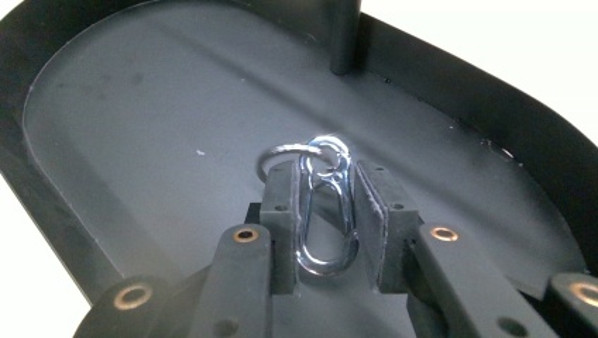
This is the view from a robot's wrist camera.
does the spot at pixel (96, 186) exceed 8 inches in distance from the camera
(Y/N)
N.
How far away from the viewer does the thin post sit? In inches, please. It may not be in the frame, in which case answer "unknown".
5.8 inches.
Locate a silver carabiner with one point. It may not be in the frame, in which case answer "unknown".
(325, 211)
